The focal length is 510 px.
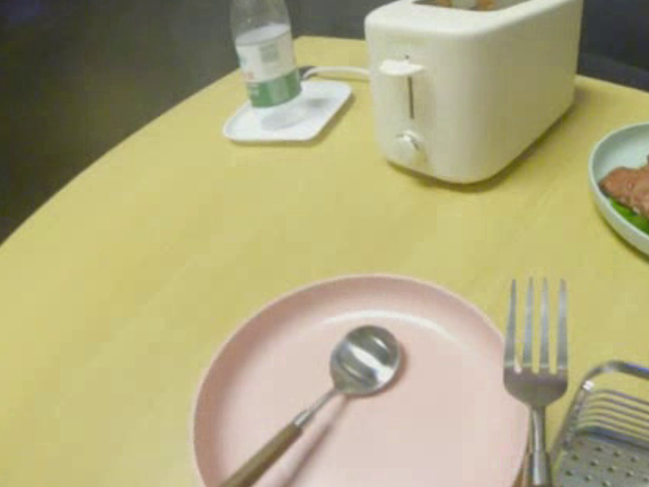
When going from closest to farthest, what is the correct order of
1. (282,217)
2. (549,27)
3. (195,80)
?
(549,27), (282,217), (195,80)

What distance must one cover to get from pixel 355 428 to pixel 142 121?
866 mm

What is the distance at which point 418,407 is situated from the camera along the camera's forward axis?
0.951 feet

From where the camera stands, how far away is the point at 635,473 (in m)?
0.208

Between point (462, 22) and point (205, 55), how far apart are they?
72.3 cm

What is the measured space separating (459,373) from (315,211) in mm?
225

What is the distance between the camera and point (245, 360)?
337mm

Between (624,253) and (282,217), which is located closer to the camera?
(624,253)

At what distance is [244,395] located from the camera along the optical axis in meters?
0.327

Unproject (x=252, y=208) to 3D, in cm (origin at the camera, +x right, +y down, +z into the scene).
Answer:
(-7.1, -3.9, 49.2)

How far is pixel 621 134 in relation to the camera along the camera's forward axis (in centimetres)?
40.7

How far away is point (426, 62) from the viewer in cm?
35.9

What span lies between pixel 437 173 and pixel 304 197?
12.8cm

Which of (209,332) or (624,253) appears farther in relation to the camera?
(209,332)

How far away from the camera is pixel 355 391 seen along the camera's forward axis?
1.005 ft

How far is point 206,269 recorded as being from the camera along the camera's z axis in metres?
0.445

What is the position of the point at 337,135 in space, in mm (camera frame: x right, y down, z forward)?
(7, -131, 550)
